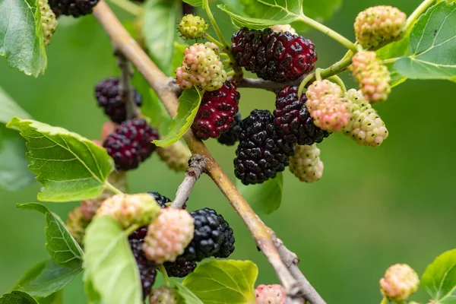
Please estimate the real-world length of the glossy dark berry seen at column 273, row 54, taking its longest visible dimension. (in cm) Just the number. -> 2.7
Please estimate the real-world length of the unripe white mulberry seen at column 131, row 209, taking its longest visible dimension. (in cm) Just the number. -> 1.7
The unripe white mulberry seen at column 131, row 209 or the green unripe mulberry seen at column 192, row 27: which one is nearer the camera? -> unripe white mulberry
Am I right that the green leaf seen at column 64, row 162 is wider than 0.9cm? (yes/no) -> yes
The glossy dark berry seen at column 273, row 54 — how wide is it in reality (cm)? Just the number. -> 1.5
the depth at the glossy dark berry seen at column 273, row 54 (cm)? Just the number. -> 28.3
